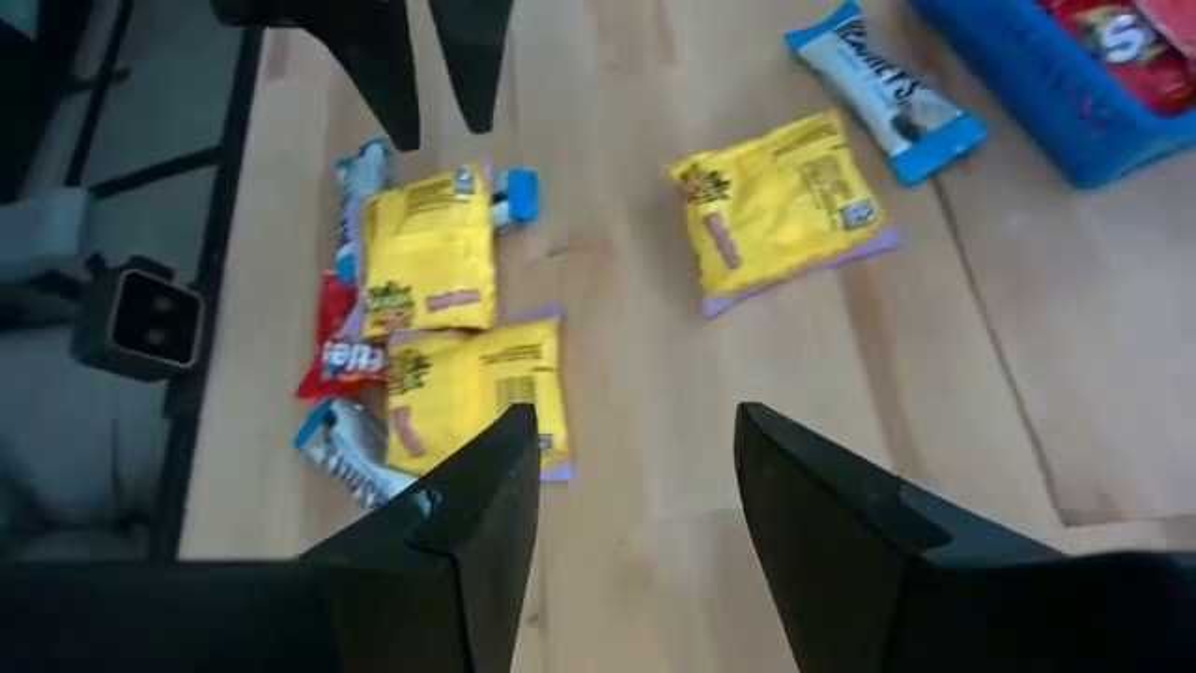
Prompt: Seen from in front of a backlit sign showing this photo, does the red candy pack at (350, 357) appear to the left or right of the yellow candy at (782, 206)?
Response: Left

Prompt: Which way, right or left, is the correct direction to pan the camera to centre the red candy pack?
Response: Left

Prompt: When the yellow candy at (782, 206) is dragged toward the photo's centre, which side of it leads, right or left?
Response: Left

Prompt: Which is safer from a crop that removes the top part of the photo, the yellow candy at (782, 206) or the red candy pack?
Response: The red candy pack

